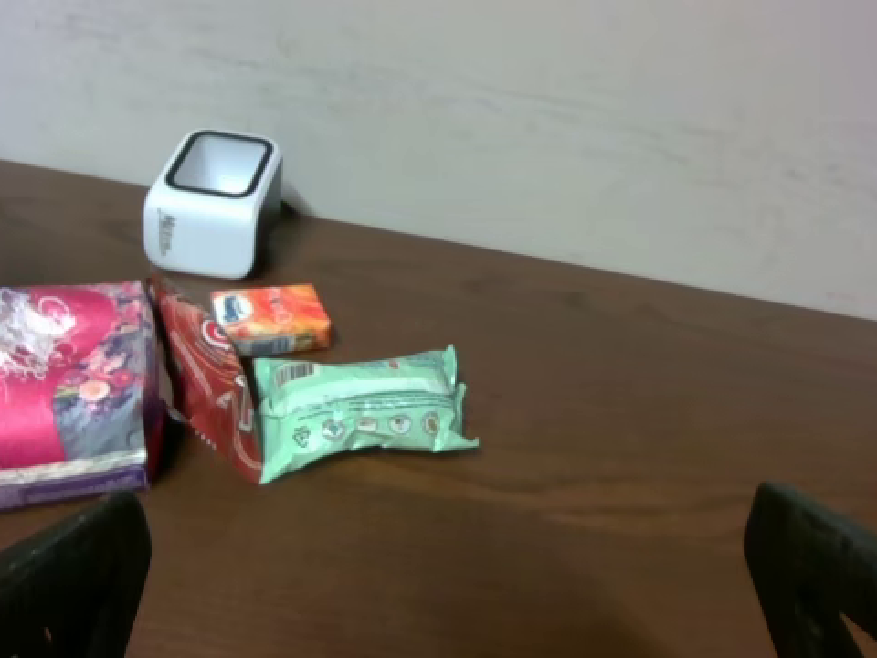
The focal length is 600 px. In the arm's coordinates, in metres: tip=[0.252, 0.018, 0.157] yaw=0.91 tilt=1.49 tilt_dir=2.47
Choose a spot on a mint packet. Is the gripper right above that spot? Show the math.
Mint packet: at (357, 412)
Spot straight below the gripper: below the picture
Offset right in the picture ≈ -0.029 m
Offset up in the picture ≈ 0.193 m
Picture right, in the arm's axes = (cos(yaw), sin(yaw)) = (cos(0.91), sin(0.91)) = (0.614, 0.790)
Picture up, in the arm's axes = (-sin(yaw), cos(yaw)) = (-0.790, 0.614)
Move = offset right × picture right + offset up × picture up = -0.029 × (0.614, 0.790) + 0.193 × (-0.790, 0.614) = (-0.170, 0.096) m
Target = tip + move = (0.252, 0.018) + (-0.170, 0.096) = (0.082, 0.114) m
Length of the move = √((-0.170)² + 0.096²) = 0.195 m
Lined up (within 0.02 m)? 0.195 ≥ 0.02, so no
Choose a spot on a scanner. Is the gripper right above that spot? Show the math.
Scanner: at (212, 201)
Spot straight below the gripper: below the picture
Offset right in the picture ≈ -0.165 m
Offset up in the picture ≈ 0.376 m
Picture right, in the arm's axes = (cos(yaw), sin(yaw)) = (cos(0.91), sin(0.91)) = (0.614, 0.790)
Picture up, in the arm's axes = (-sin(yaw), cos(yaw)) = (-0.790, 0.614)
Move = offset right × picture right + offset up × picture up = -0.165 × (0.614, 0.790) + 0.376 × (-0.790, 0.614) = (-0.398, 0.101) m
Target = tip + move = (0.252, 0.018) + (-0.398, 0.101) = (-0.146, 0.119) m
Length of the move = √((-0.398)² + 0.101²) = 0.411 m
Lined up (within 0.02 m)? 0.411 ≥ 0.02, so no
